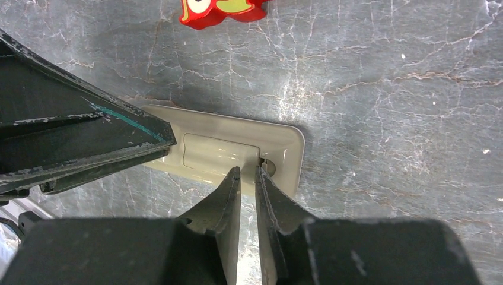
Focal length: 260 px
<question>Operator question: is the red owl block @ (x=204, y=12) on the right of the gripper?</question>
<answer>no</answer>
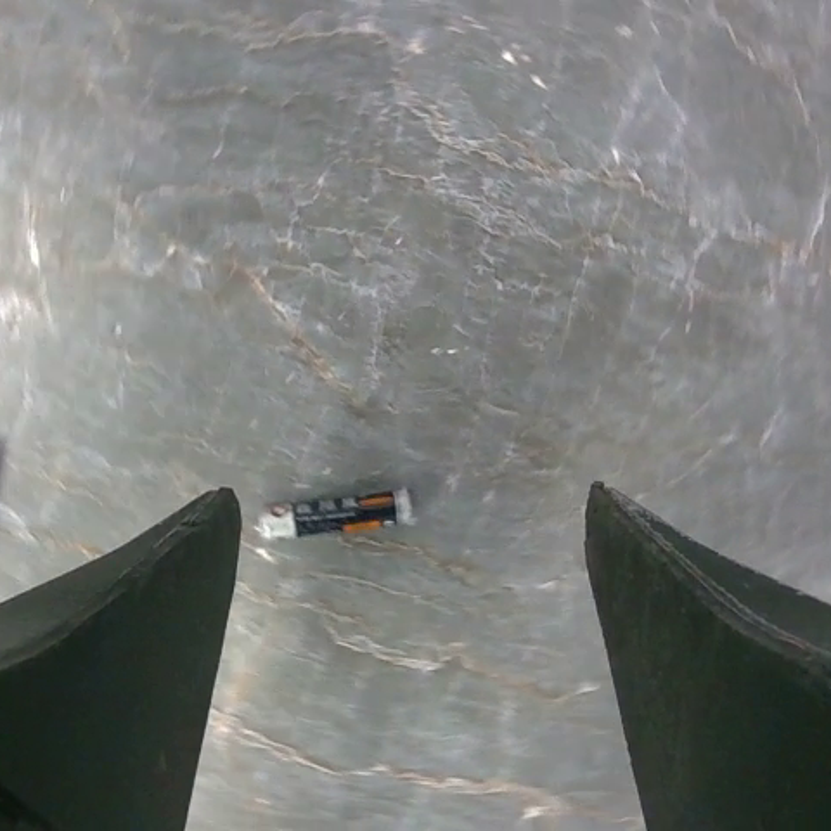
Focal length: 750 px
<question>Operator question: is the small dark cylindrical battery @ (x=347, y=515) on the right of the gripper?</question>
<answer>no</answer>
